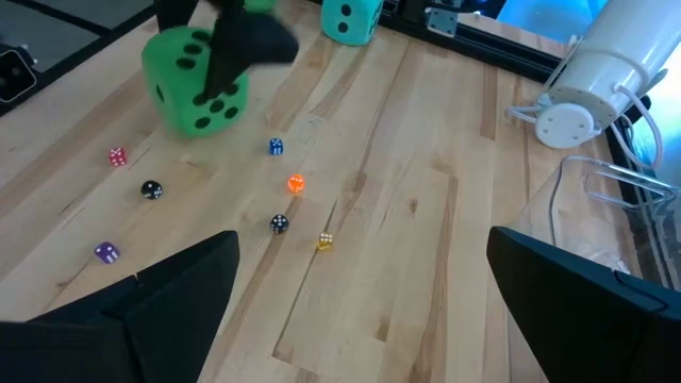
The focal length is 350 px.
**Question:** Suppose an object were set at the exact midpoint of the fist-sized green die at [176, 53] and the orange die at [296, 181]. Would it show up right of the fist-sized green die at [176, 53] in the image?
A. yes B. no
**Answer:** A

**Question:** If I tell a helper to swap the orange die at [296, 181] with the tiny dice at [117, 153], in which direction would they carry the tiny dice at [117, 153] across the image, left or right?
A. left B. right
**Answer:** B

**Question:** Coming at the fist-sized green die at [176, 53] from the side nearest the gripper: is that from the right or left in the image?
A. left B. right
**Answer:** B

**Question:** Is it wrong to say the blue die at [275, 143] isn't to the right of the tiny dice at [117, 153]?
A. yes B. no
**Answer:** A

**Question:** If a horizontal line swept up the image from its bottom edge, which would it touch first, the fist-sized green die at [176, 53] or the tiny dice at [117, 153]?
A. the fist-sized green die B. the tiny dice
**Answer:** B

